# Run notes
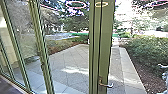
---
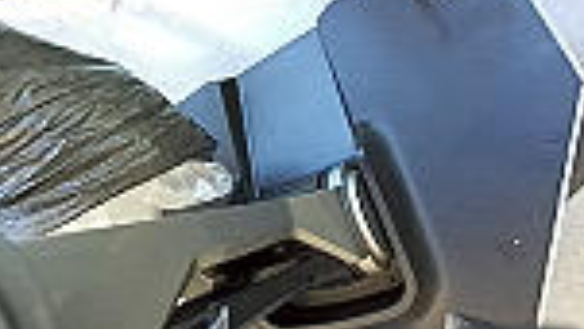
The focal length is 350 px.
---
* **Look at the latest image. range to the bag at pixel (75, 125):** 0.296 m
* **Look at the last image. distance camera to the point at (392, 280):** 0.385 m
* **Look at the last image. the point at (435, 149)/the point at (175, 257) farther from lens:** The point at (435, 149)
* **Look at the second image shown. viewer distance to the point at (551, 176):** 0.343 m
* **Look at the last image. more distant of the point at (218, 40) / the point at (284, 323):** The point at (218, 40)
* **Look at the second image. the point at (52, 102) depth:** 0.292 m
